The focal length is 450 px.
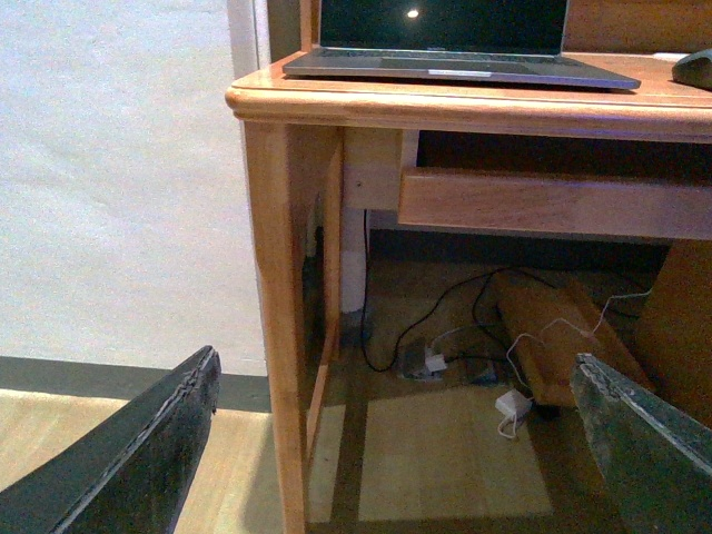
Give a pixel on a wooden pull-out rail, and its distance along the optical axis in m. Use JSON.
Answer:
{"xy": [545, 200], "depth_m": 0.357}

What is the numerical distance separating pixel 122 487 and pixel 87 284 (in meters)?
0.863

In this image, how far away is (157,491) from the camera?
0.249 ft

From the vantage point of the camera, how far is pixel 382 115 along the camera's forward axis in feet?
1.078

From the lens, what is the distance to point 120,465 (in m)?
0.065

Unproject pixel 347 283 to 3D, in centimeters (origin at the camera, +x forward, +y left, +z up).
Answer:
(102.0, 1.8, -2.2)

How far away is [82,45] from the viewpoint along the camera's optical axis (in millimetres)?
591

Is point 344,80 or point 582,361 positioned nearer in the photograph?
point 582,361

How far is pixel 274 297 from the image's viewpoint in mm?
451

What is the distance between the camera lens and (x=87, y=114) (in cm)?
63.8

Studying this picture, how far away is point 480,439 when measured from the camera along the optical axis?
90.7cm

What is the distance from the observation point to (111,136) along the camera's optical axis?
0.653 m

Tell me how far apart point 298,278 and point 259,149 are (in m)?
0.141

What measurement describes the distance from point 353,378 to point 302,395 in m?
0.507

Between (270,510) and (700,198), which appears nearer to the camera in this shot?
(700,198)

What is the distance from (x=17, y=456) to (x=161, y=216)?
58.0 centimetres

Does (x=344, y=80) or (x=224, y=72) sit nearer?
(x=344, y=80)

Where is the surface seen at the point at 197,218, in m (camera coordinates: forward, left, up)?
(0.716, 0.255, 0.088)
